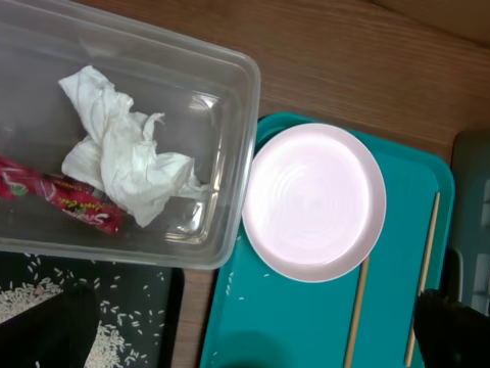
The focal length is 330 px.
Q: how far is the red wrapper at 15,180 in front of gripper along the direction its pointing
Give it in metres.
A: Along the gripper's pointing direction, the red wrapper at 15,180 lies ahead of the fingertips by 0.201 metres.
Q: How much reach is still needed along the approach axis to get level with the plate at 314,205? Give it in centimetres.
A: The approach depth from the fingertips to the plate at 314,205 is about 28.5 centimetres.
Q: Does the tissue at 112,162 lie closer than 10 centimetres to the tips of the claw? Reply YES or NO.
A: NO
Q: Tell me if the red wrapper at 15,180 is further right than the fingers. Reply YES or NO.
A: NO
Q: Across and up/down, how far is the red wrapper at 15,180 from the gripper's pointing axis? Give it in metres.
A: To center the red wrapper at 15,180 on the tool axis, the gripper moves 0.223 metres left and 0.056 metres down.
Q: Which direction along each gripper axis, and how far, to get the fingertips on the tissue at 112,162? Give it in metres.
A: The fingertips will meet the tissue at 112,162 after a gripper-frame move of 0.133 metres left, 0.041 metres down and 0.208 metres forward.
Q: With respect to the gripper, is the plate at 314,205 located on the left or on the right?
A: The side of the gripper that the plate at 314,205 is on is the right.
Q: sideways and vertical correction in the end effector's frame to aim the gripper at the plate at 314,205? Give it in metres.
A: Aligning the claw with the plate at 314,205 in the gripper's own frame takes 0.068 metres right and 0.130 metres down.
